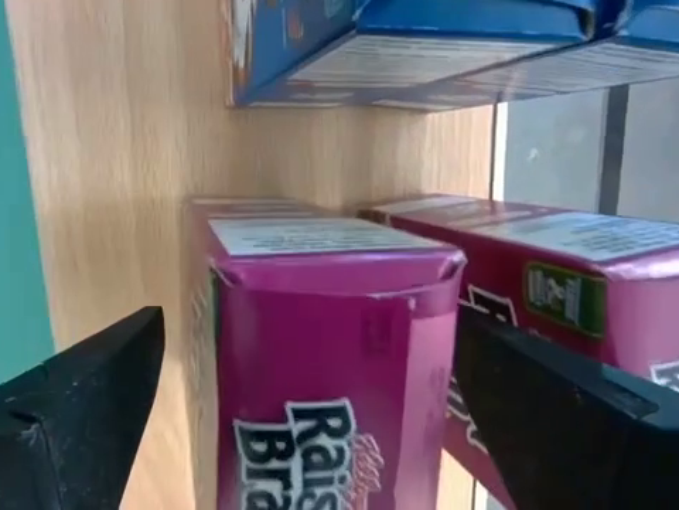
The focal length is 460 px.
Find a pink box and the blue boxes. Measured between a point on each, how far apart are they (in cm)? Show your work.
Pink box: pixel (327, 353), depth ≈ 7.4 cm
Blue boxes: pixel (444, 51), depth ≈ 8.2 cm
Gap in the image plane ≈ 5.7 cm
Depth gap = 8.2 - 7.4 = 0.8 cm
Distance = √(gap in the image plane² + depth gap²) = √(5.7² + 0.8²) = 5.8 cm
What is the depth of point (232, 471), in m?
0.078
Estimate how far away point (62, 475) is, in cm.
6.5
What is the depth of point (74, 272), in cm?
17.9
